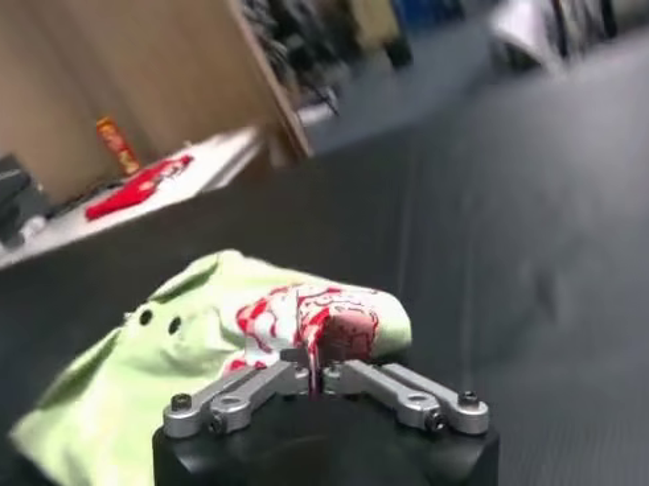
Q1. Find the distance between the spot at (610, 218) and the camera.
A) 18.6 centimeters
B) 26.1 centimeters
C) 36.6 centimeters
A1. B)

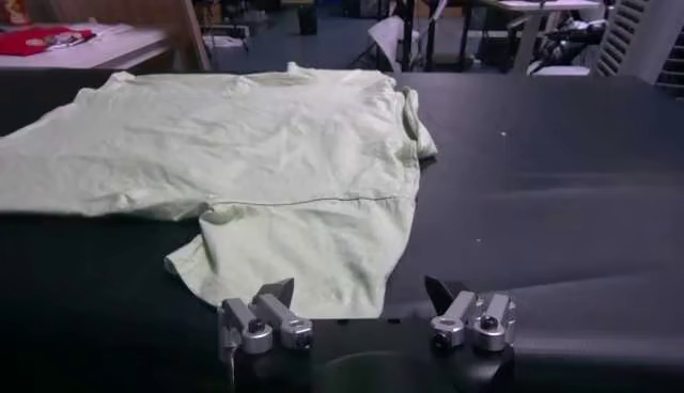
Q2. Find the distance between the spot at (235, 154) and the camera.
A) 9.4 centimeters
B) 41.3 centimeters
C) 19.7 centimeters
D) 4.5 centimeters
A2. B)

